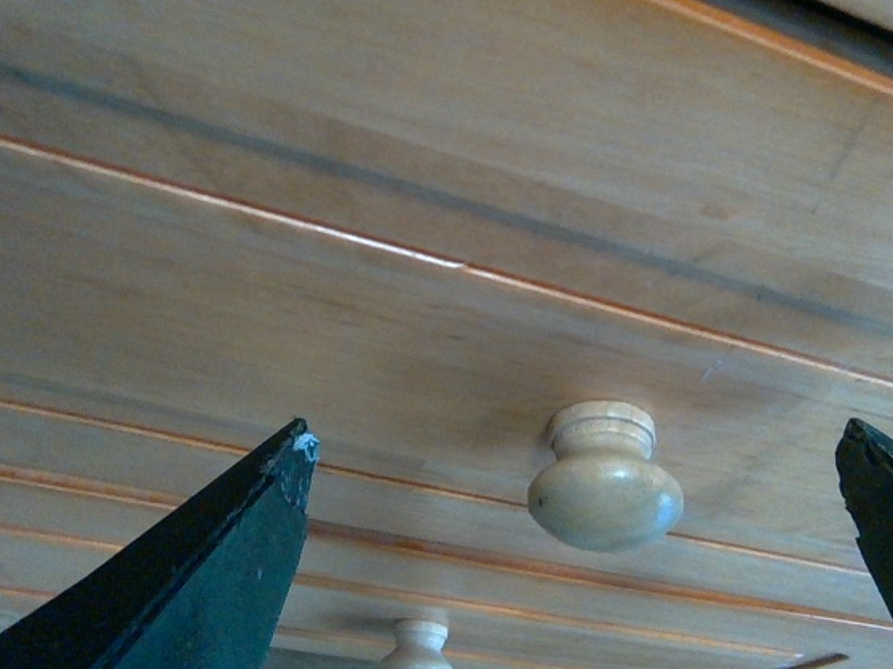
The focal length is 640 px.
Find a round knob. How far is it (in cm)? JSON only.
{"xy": [604, 500], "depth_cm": 9.8}
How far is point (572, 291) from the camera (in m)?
0.089
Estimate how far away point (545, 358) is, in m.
0.100
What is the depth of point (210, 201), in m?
0.080
